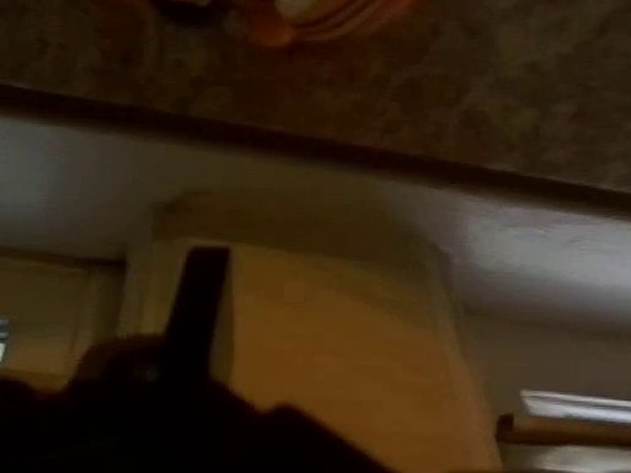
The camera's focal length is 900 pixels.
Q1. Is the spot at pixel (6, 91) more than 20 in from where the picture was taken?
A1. no

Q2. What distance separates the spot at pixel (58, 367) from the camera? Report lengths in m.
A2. It's roughly 0.463 m from the lens.

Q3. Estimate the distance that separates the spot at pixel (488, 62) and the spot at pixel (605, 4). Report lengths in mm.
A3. ~50 mm

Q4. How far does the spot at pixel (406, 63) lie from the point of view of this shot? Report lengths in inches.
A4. The camera is 14.3 in from the spot at pixel (406, 63).

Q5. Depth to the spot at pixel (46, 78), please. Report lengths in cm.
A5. Maybe 35.7 cm.

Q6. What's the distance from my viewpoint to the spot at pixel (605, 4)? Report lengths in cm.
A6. Around 35.2 cm.

